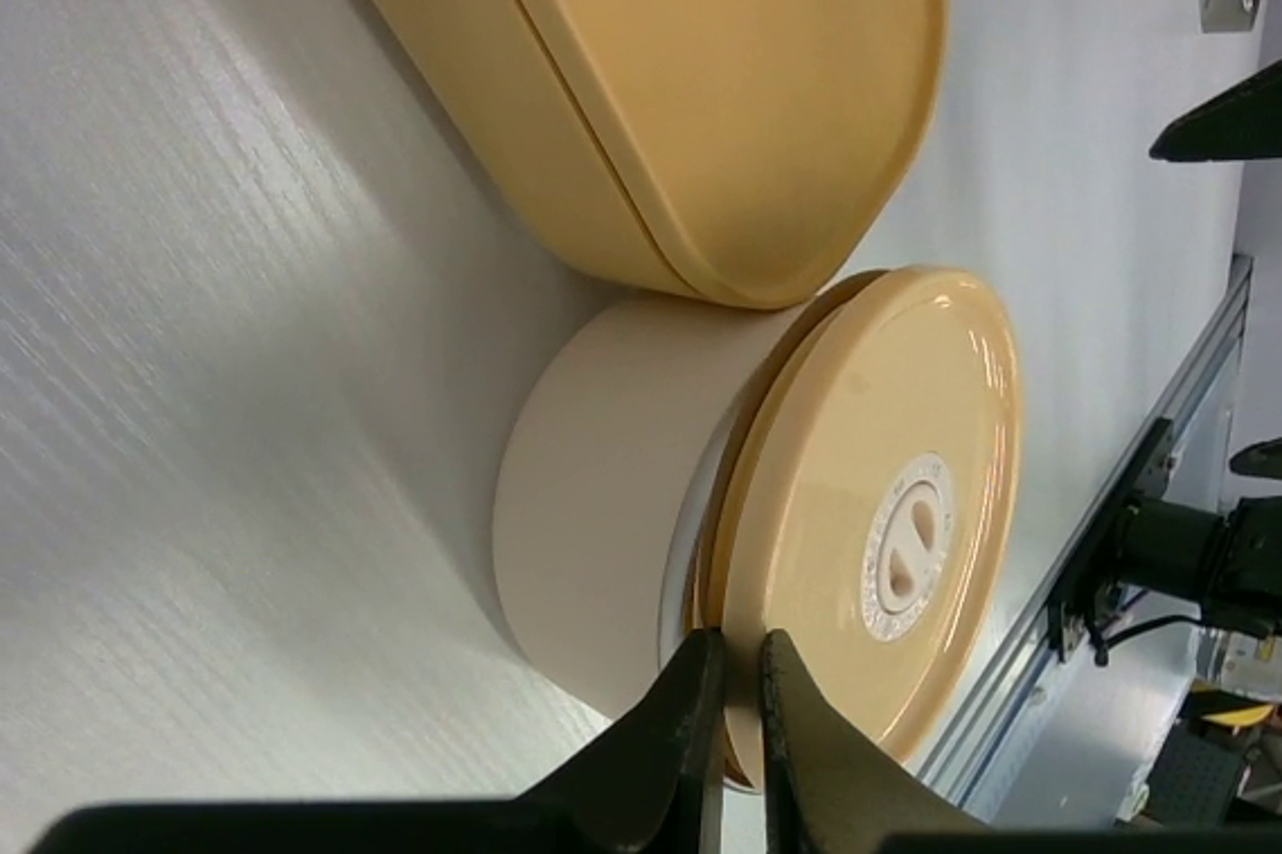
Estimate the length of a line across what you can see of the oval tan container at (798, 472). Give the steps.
True size ≈ 12.4 cm
Edge pixels: (497, 562), (1011, 508)
Size in the image = √((1011 − 497)² + (562 − 508)²) = 517 px
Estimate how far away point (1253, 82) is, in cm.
22.5
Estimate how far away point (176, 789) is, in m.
0.16
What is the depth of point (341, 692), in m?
0.18
